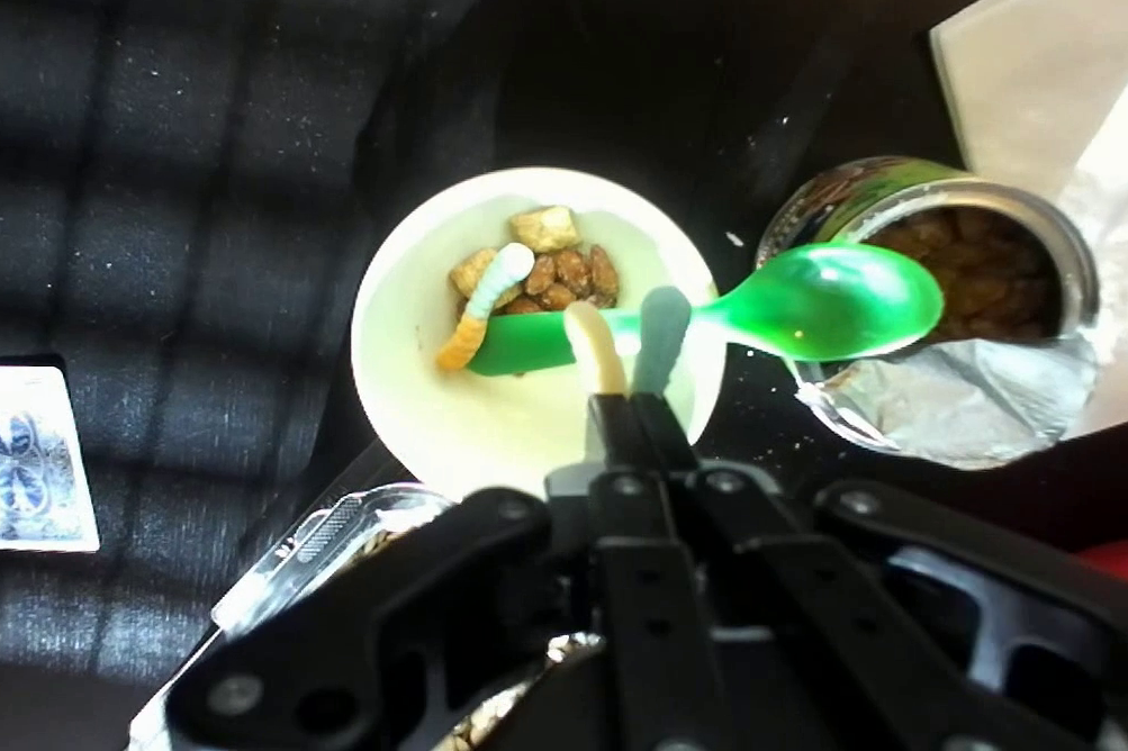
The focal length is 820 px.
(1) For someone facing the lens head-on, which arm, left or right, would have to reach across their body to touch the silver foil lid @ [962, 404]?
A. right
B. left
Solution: A
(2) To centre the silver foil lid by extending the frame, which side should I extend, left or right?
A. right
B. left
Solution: A
